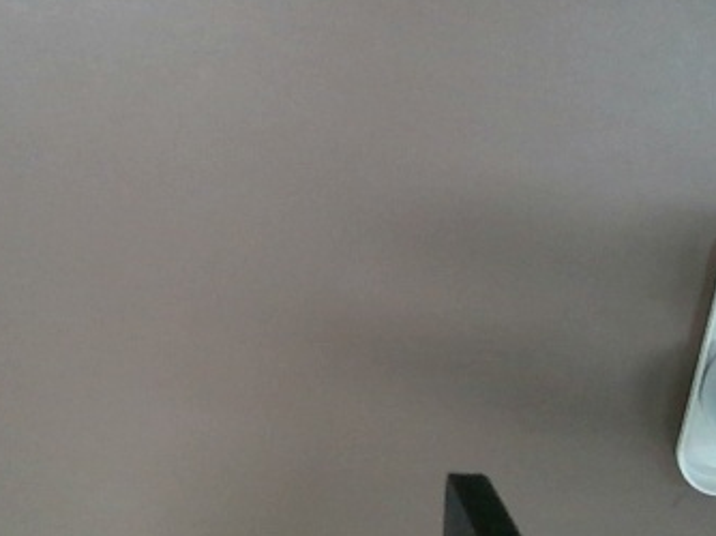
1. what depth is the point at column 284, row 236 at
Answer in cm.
62.8 cm from the camera.
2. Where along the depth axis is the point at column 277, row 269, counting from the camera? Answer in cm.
It's about 63.3 cm away.
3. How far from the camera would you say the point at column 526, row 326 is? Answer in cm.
66.0 cm.
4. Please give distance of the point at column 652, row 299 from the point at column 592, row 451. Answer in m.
I'd say 0.128 m.
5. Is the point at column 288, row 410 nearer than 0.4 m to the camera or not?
nope
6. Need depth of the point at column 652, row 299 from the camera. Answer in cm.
I'd estimate 66.4 cm.
